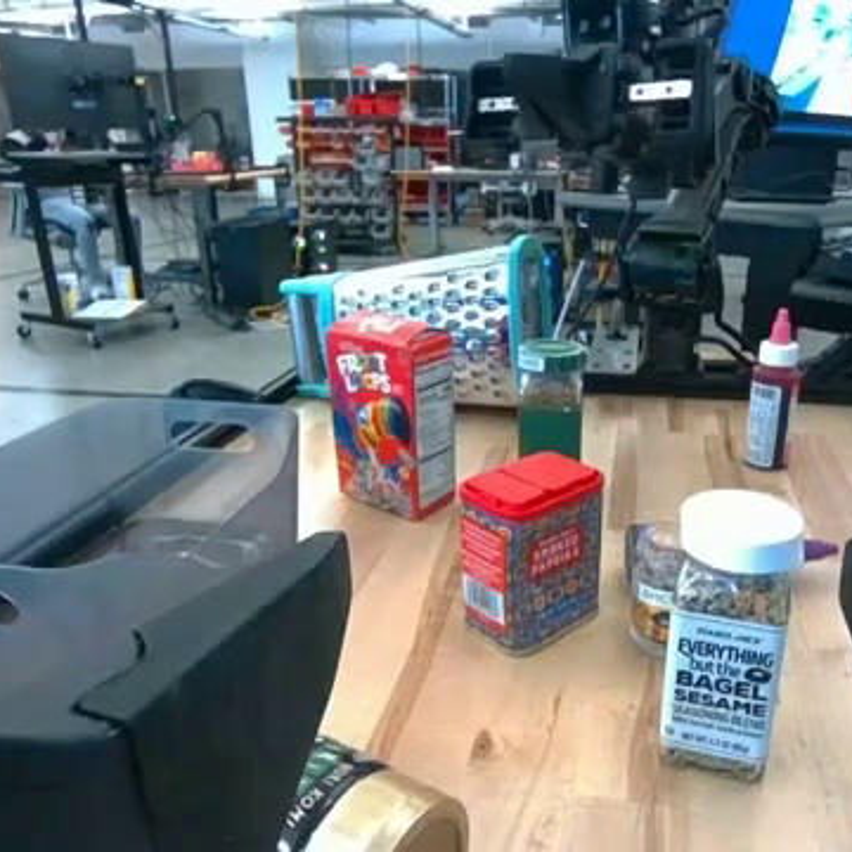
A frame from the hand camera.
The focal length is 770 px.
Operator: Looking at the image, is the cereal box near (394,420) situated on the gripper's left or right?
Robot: left
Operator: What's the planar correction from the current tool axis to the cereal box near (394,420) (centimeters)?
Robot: 10.3 left / 11.3 down
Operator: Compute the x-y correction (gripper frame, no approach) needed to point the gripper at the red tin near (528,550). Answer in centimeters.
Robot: 1.2 left / 12.9 down
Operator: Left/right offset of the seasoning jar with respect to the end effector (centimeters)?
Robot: 7.1 right
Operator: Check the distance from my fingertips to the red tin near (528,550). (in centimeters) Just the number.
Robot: 27.4
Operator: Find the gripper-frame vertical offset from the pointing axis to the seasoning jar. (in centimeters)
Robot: 12.3 down
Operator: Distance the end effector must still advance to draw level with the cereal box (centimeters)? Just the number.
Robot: 39.3
